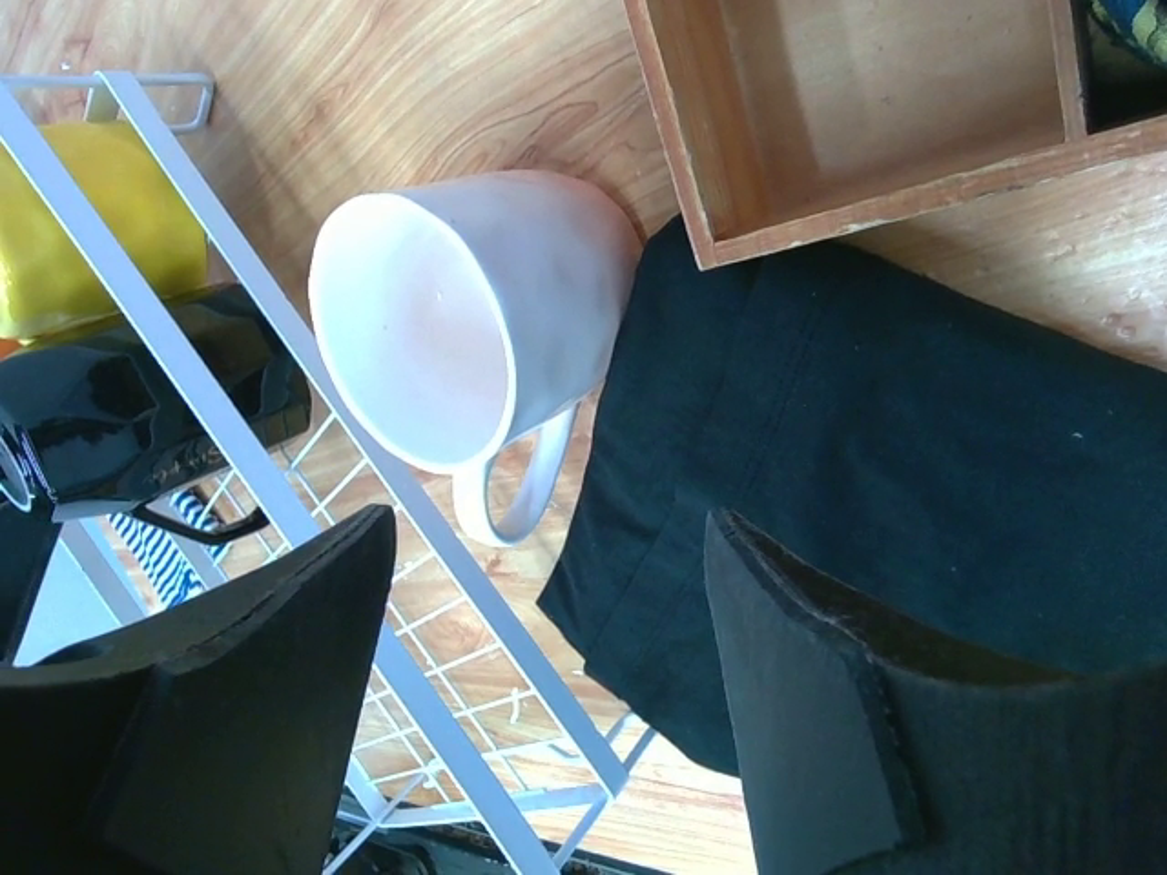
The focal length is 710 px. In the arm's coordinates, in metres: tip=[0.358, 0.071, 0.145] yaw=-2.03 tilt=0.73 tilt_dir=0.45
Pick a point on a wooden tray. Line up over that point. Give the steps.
Wooden tray: pixel (815, 119)
Spot straight below the gripper: (730, 390)
Offset right in the image ≈ 0.006 m
Offset up in the image ≈ 0.076 m
Image right, in the arm's axes = (cos(yaw), sin(yaw)) = (cos(-2.03), sin(-2.03)) = (-0.443, -0.896)
Image up, in the arm's axes = (-sin(yaw), cos(yaw)) = (0.896, -0.443)
Move = offset right × image right + offset up × image up = 0.006 × (-0.443, -0.896) + 0.076 × (0.896, -0.443) = (0.065, -0.039) m
Goal = tip + move = (0.358, 0.071) + (0.065, -0.039) = (0.423, 0.032) m
Distance to move = √(0.065² + (-0.039)²) = 0.076 m
Already lined up (within 0.02 m)? 0.076 ≥ 0.02, so no
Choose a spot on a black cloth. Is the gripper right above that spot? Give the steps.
Black cloth: pixel (954, 456)
Spot straight below the gripper: (730, 390)
Offset right in the image ≈ 0.063 m
Offset up in the image ≈ -0.006 m
Image right, in the arm's axes = (cos(yaw), sin(yaw)) = (cos(-2.03), sin(-2.03)) = (-0.443, -0.896)
Image up, in the arm's axes = (-sin(yaw), cos(yaw)) = (0.896, -0.443)
Move = offset right × image right + offset up × image up = 0.063 × (-0.443, -0.896) + (-0.006) × (0.896, -0.443) = (-0.033, -0.054) m
Goal = tip + move = (0.358, 0.071) + (-0.033, -0.054) = (0.325, 0.017) m
Distance to move = √((-0.033)² + (-0.054)²) = 0.063 m
Lined up (within 0.02 m)? 0.063 ≥ 0.02, so no
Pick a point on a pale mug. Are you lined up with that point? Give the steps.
Pale mug: pixel (537, 247)
Spot straight below the gripper: (730, 390)
Offset right in the image ≈ -0.052 m
Offset up in the image ≈ 0.042 m
Image right, in the arm's axes = (cos(yaw), sin(yaw)) = (cos(-2.03), sin(-2.03)) = (-0.443, -0.896)
Image up, in the arm's axes = (-sin(yaw), cos(yaw)) = (0.896, -0.443)
Move = offset right × image right + offset up × image up = -0.052 × (-0.443, -0.896) + 0.042 × (0.896, -0.443) = (0.061, 0.028) m
Goal = tip + move = (0.358, 0.071) + (0.061, 0.028) = (0.419, 0.099) m
Distance to move = √(0.061² + 0.028²) = 0.067 m
Lined up (within 0.02 m)? 0.067 ≥ 0.02, so no
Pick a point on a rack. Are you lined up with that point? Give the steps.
Rack: pixel (407, 788)
Spot straight below the gripper: (730, 390)
Offset right in the image ≈ -0.217 m
Offset up in the image ≈ -0.358 m
Image right, in the arm's axes = (cos(yaw), sin(yaw)) = (cos(-2.03), sin(-2.03)) = (-0.443, -0.896)
Image up, in the arm's axes = (-sin(yaw), cos(yaw)) = (0.896, -0.443)
Move = offset right × image right + offset up × image up = -0.217 × (-0.443, -0.896) + (-0.358) × (0.896, -0.443) = (-0.225, 0.353) m
Goal = tip + move = (0.358, 0.071) + (-0.225, 0.353) = (0.133, 0.424) m
Distance to move = √((-0.225)² + 0.353²) = 0.419 m
Lined up (within 0.02 m)? 0.419 ≥ 0.02, so no
